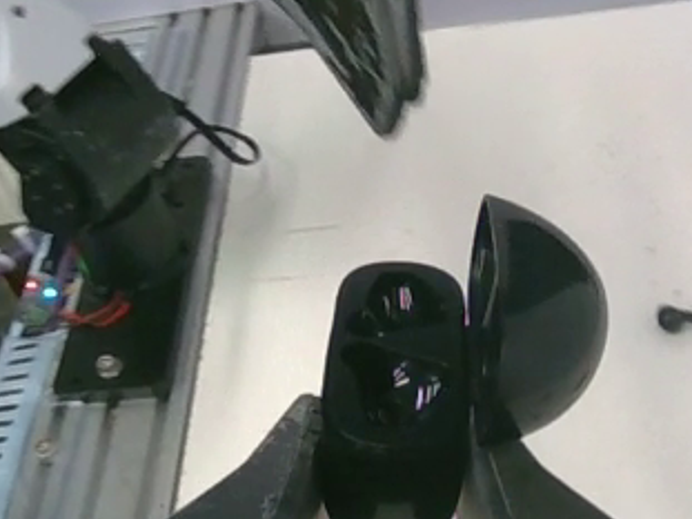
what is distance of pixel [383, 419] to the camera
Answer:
Estimated at 4.7 inches.
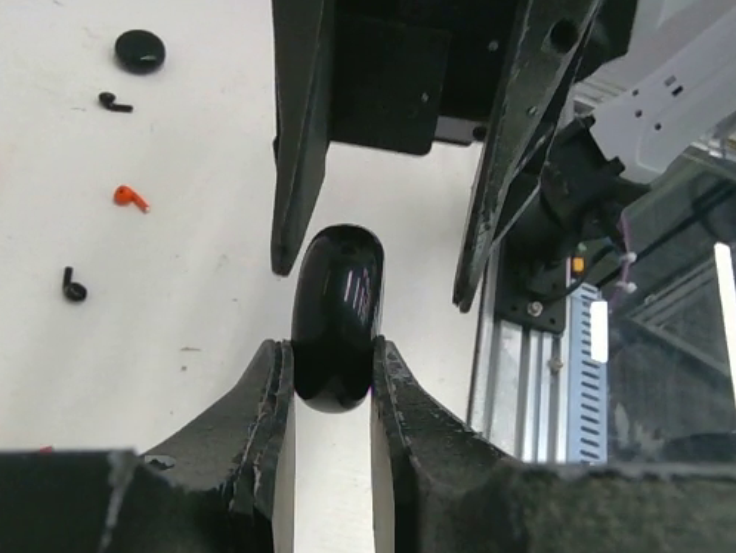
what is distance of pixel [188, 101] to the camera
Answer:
Estimated at 22.5 inches.
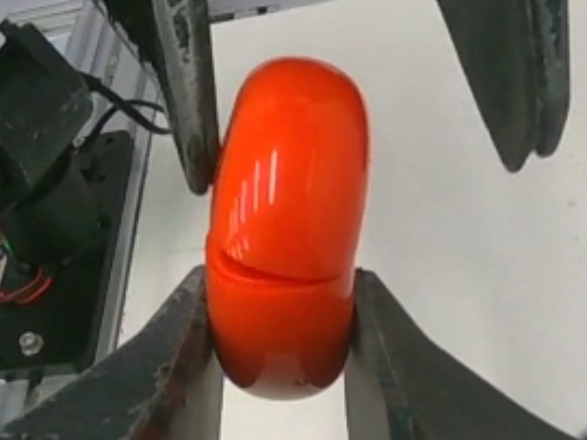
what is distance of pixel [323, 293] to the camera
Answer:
Estimated at 4.3 inches.
